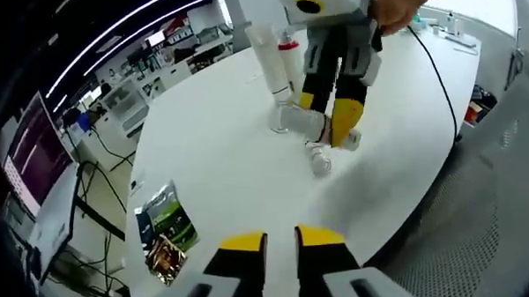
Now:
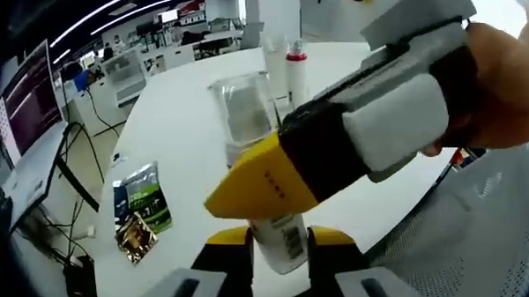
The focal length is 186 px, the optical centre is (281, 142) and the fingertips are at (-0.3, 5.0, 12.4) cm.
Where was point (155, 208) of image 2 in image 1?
[179, 226]
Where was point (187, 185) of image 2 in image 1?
[206, 197]
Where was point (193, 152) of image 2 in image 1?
[207, 164]
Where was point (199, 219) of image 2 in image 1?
[223, 228]
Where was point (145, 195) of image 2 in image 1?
[168, 215]
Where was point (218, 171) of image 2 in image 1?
[234, 176]
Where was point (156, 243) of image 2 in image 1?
[186, 261]
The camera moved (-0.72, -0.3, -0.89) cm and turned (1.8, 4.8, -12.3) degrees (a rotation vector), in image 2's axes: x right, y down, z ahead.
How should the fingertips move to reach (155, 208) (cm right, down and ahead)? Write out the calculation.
In image 1: (179, 226)
Lens distortion: too large to triangulate
Depth ~ 22.4 cm
Right of the camera ~ -19.3 cm
Down from the camera ~ 10.0 cm
Offset = (right, down, depth) - fingertips = (-19.3, 10.0, 22.4) - (-0.3, 5.0, 12.4) = (-19.0, 5.0, 10.0) cm
Between the fingers? no
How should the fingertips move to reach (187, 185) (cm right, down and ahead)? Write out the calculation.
In image 1: (206, 197)
Lens distortion: too large to triangulate
Depth ~ 26.6 cm
Right of the camera ~ -15.1 cm
Down from the camera ~ 6.8 cm
Offset = (right, down, depth) - fingertips = (-15.1, 6.8, 26.6) - (-0.3, 5.0, 12.4) = (-14.8, 1.8, 14.2) cm
Between the fingers? no
